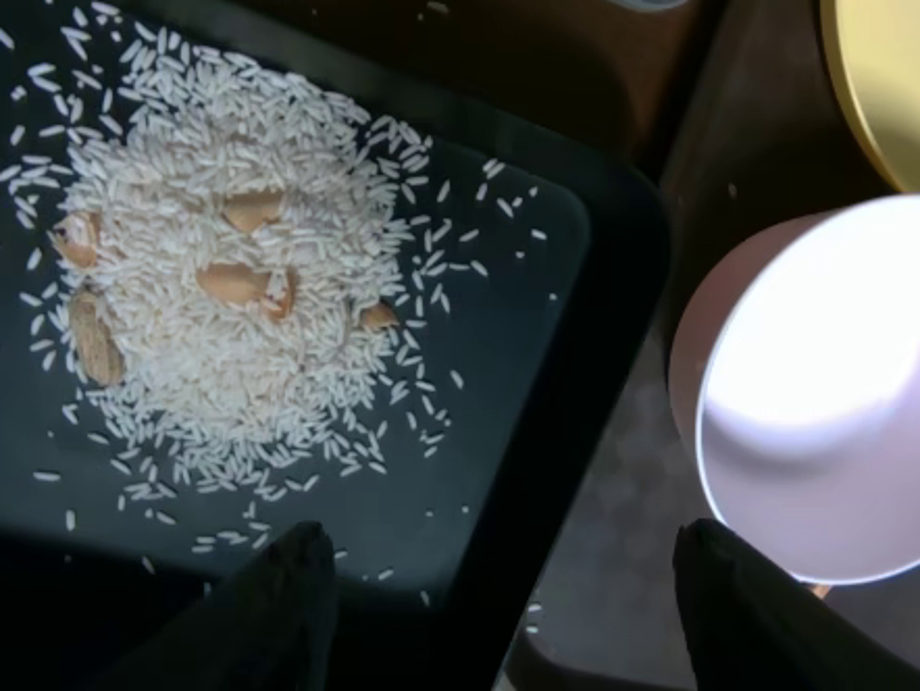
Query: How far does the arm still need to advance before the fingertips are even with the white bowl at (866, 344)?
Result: 13.9 centimeters
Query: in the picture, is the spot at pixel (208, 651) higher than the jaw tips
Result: no
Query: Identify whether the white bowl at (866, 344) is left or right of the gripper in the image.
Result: right
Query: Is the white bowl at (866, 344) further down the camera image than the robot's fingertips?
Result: no
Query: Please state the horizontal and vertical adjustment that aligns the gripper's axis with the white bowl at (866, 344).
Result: right by 13.0 centimeters, down by 4.1 centimeters
